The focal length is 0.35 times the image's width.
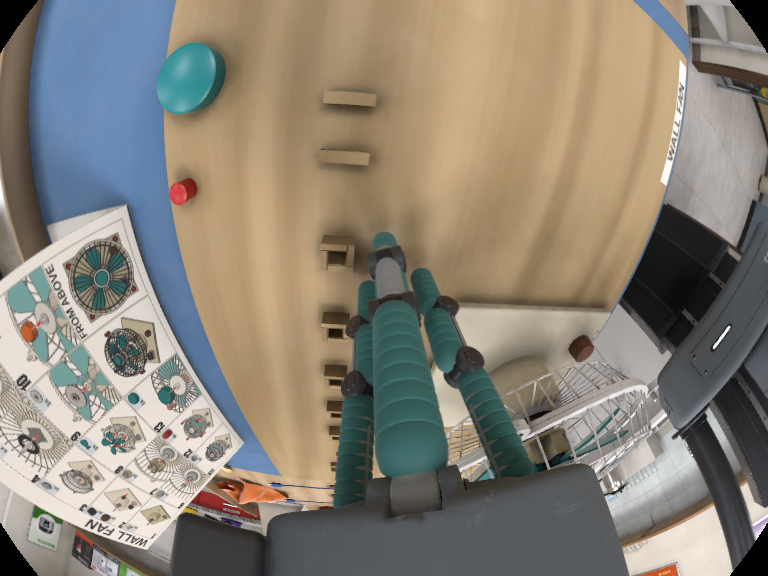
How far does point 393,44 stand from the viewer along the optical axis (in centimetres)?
11.3

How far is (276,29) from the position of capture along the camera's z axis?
0.100 metres

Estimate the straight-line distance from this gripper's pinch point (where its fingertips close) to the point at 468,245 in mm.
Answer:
65

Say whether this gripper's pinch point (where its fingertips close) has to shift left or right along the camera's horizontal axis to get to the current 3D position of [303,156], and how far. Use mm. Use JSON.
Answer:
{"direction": "left", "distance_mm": 56}

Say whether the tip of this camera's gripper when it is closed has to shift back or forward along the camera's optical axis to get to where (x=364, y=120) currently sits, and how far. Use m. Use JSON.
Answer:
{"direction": "back", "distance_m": 0.035}

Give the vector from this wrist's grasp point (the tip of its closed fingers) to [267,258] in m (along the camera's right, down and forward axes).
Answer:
(-0.093, -0.017, 0.012)

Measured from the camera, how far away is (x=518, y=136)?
5.81 inches

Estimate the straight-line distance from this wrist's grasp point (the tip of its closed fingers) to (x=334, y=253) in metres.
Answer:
0.048

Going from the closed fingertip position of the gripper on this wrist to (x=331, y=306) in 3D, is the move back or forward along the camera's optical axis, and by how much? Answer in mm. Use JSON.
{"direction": "forward", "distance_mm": 41}

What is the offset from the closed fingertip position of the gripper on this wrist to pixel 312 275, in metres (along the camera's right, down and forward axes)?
(-0.060, -0.004, 0.023)

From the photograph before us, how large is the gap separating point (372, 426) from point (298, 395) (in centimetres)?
20.8

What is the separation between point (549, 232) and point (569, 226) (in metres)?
0.022

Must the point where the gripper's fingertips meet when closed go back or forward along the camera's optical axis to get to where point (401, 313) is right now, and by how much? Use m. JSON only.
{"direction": "back", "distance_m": 0.090}

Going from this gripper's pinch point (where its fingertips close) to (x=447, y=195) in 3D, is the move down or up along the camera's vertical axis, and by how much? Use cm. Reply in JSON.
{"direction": "up", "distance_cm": 5.7}

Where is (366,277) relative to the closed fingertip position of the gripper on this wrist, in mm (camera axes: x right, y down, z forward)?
(-19, -3, 28)

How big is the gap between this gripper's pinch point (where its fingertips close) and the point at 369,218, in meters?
0.044

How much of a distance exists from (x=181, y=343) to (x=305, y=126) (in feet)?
0.879

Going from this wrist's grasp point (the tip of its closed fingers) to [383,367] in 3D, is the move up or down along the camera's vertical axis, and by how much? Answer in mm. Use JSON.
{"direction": "down", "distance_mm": 26}

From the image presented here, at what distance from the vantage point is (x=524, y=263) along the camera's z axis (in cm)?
20.6

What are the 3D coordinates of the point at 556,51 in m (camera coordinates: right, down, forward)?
(0.119, -0.163, 0.108)
